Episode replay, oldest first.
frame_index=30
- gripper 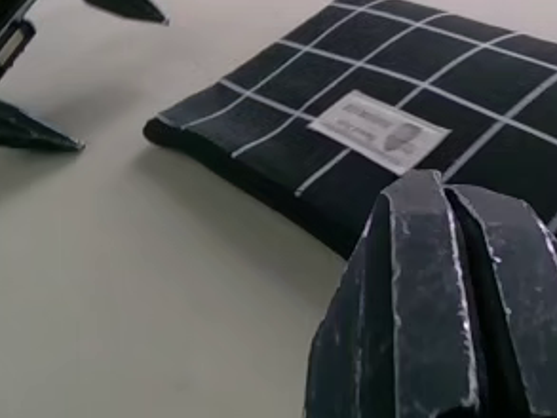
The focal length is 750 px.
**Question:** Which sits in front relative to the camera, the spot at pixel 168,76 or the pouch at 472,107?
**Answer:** The pouch at 472,107, it seems.

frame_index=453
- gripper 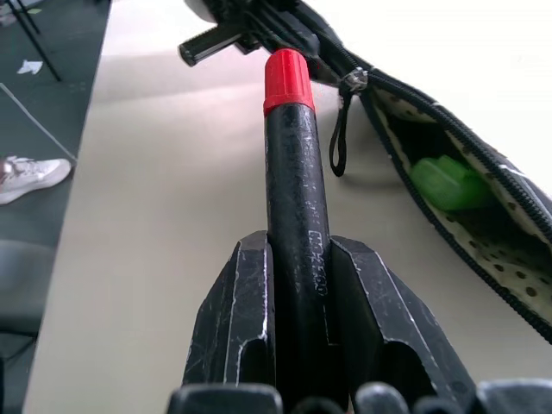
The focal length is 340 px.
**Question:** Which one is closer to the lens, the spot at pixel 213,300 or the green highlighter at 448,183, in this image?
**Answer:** Closer: the spot at pixel 213,300

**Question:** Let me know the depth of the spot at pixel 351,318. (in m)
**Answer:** About 0.066 meters.

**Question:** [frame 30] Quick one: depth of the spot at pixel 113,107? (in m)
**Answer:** Maybe 0.356 meters.

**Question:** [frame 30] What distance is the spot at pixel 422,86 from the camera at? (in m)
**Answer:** Roughly 0.269 meters.

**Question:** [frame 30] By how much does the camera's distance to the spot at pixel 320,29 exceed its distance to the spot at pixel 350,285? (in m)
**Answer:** Just about 0.260 meters.

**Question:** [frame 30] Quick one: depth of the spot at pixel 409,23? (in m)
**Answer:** Somewhere near 0.309 meters.

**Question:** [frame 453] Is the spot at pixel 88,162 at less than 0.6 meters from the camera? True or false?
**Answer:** true

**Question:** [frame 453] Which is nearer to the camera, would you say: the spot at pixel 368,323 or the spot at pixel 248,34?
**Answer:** The spot at pixel 368,323 is nearer.

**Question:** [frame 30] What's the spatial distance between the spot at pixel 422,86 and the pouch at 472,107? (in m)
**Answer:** Somewhere around 0.025 meters.

